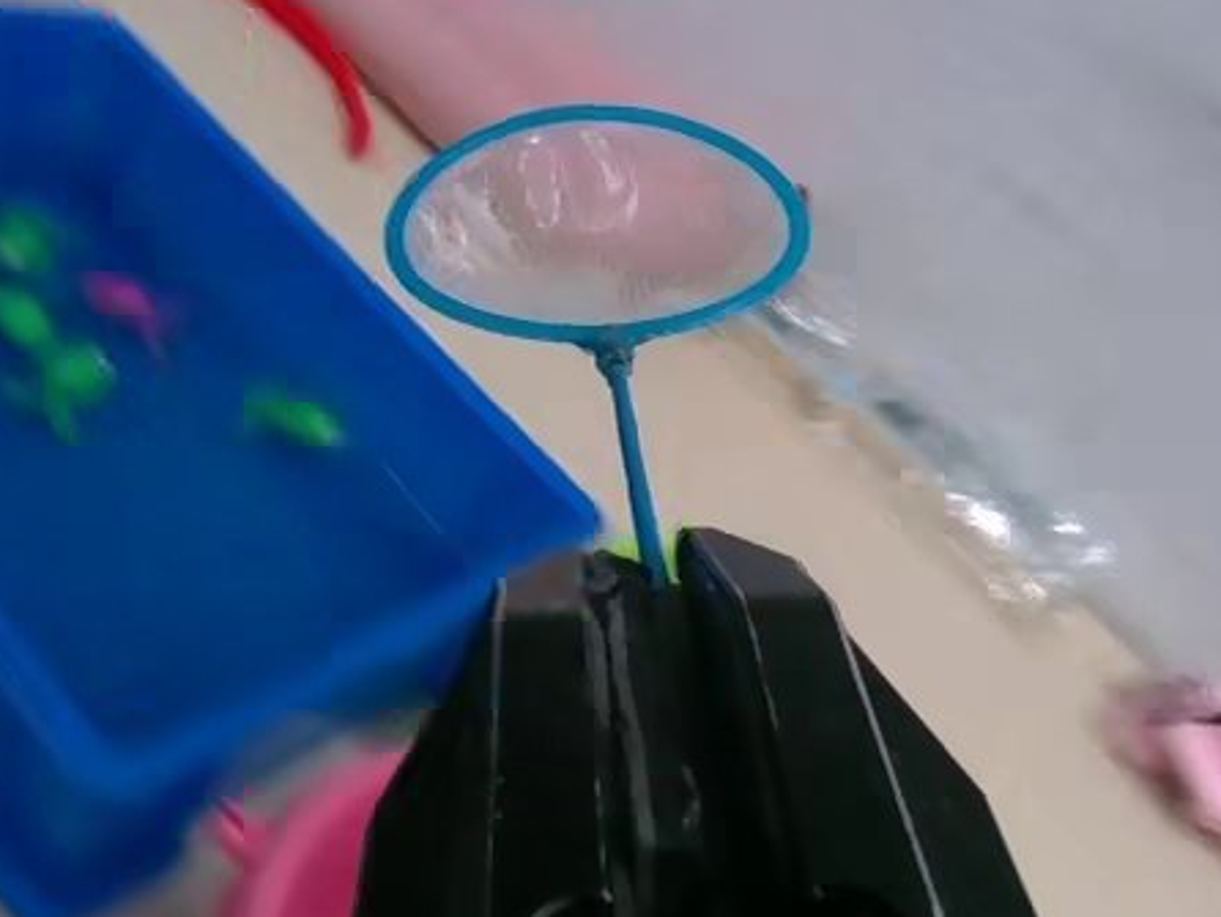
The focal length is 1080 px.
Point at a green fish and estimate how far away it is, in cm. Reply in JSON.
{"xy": [275, 411], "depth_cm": 35.7}
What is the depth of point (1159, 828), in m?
0.553
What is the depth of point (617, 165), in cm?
19.7
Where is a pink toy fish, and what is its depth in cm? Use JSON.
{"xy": [116, 296], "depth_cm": 36.2}
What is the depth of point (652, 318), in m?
0.176
